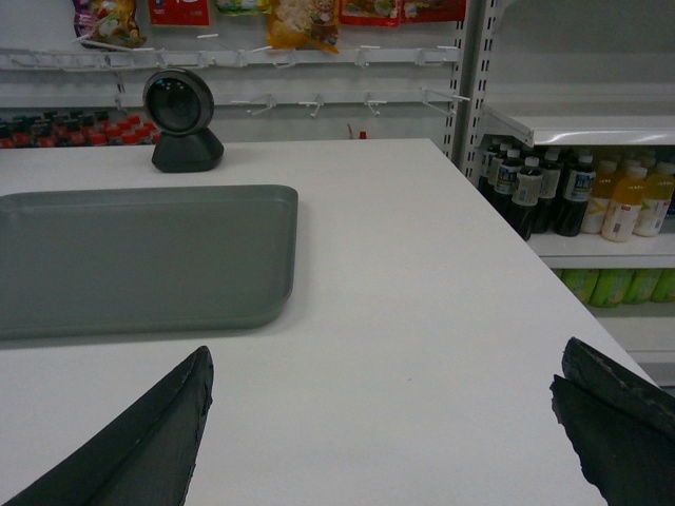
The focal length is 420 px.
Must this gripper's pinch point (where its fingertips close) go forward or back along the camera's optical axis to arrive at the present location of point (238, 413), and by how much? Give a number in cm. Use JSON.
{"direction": "forward", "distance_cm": 14.1}

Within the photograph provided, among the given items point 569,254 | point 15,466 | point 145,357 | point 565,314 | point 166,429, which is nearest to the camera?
point 166,429

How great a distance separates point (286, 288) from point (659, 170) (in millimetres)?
1129

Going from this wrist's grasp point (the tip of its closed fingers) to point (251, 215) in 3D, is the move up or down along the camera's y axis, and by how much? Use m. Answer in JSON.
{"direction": "up", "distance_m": 0.073}

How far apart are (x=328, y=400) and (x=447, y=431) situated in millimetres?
70

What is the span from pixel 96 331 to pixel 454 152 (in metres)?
1.15

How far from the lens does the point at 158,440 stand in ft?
0.24

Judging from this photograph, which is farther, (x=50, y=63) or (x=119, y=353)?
(x=50, y=63)

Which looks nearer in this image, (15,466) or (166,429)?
(166,429)

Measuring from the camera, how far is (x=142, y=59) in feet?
3.52

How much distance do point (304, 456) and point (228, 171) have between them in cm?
49.1

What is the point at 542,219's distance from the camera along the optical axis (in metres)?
1.10

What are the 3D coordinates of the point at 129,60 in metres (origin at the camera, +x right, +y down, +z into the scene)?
(-0.555, -0.515, 1.075)

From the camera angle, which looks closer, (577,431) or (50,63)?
(577,431)

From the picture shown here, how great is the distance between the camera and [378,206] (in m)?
0.51

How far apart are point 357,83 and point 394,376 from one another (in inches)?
40.91

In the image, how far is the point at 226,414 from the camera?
24.1 cm

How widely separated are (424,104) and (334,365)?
1.07m

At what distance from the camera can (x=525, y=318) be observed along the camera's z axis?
319 mm

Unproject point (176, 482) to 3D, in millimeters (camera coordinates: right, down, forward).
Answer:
(-33, 43, 81)

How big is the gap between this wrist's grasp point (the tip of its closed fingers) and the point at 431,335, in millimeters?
209

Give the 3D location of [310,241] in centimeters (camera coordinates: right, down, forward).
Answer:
(-3.5, -1.9, 42.7)

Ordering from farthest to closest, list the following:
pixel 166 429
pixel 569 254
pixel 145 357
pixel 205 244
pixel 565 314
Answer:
pixel 569 254
pixel 205 244
pixel 565 314
pixel 145 357
pixel 166 429

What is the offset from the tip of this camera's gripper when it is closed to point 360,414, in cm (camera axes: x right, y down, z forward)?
(0.0, 6.6, 14.0)

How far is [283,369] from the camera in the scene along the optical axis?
272mm

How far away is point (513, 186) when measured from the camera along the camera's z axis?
42.47 inches

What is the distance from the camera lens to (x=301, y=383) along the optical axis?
26.2 centimetres
